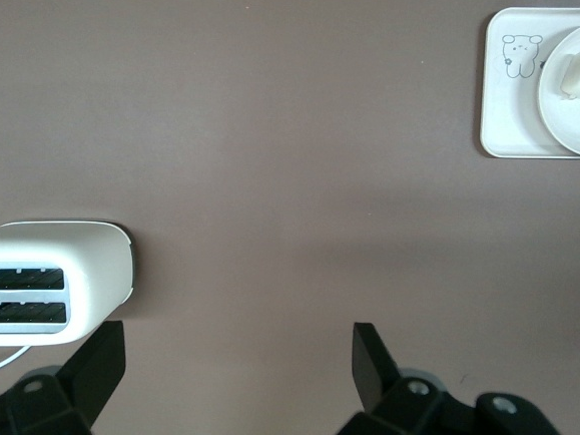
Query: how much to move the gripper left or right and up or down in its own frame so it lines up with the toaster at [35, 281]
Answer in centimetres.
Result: Shift 28.1 cm left and 7.2 cm down.
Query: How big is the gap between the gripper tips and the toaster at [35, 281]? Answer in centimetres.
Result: Something like 43.5 cm.
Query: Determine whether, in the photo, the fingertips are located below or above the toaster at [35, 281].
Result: The fingertips appear below the toaster at [35, 281] in the photo.
